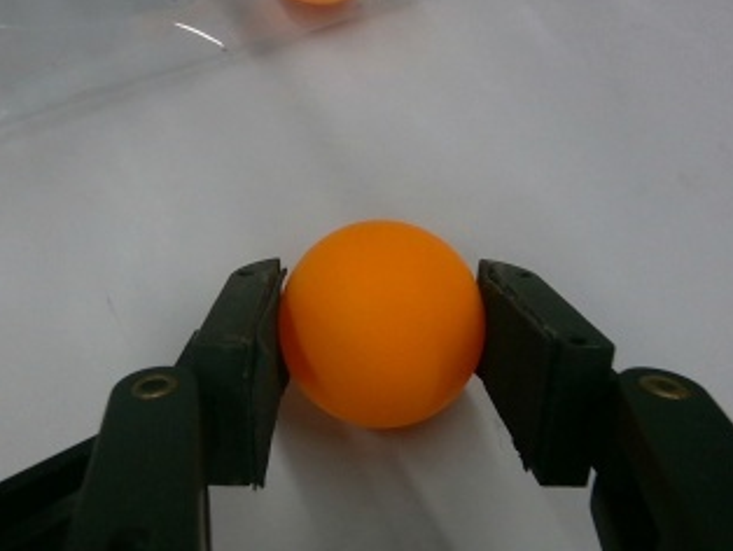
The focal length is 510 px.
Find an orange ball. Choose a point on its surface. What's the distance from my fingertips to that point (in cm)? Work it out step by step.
Where the fingertips would meet: pixel (377, 299), depth ~ 11.2 cm
Orange ball: pixel (381, 321), depth ~ 7.2 cm
Ahead = object depth - fingertip depth = 7.2 - 11.2 = -4.0 cm
Right of the fingertips ~ -0.3 cm
Down from the fingertips ~ 0.1 cm
Straight-line distance = sqrt(ahead**2 + right**2 + down**2) = sqrt((-4.0)**2 + (-0.3)**2 + 0.1**2) = 4.0 cm
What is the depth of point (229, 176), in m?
0.134
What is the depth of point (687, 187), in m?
0.147
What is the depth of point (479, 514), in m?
0.105
